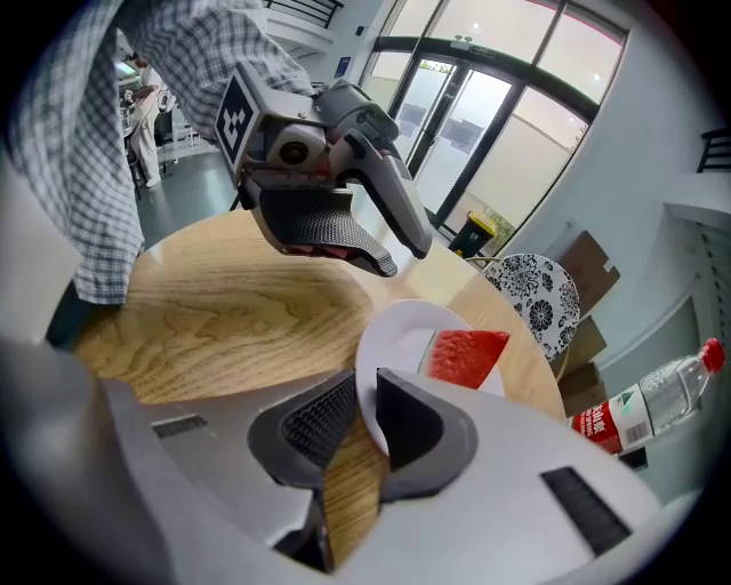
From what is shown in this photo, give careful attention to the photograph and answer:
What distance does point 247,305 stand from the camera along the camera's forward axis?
0.112m

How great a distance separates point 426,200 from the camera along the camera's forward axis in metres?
2.358

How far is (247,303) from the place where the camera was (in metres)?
0.113

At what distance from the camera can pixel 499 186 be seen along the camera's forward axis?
1632mm

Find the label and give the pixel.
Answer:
(604, 424)

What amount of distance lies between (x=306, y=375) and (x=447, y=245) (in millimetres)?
2472

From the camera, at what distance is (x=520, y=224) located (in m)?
1.628

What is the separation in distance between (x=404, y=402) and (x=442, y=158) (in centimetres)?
280.1

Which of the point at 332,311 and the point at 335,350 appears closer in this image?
the point at 335,350

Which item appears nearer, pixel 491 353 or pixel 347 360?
pixel 491 353

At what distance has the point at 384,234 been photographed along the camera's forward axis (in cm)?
25.6

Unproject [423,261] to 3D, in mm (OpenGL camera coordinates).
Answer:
(85, 37, -247)

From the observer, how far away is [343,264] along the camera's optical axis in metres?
0.178

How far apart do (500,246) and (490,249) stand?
145mm

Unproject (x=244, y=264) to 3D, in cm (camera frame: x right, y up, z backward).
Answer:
(-10.6, 1.9, -13.4)

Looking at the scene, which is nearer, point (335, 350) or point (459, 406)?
point (459, 406)

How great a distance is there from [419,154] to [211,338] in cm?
294.2

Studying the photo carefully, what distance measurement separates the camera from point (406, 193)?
0.317 feet
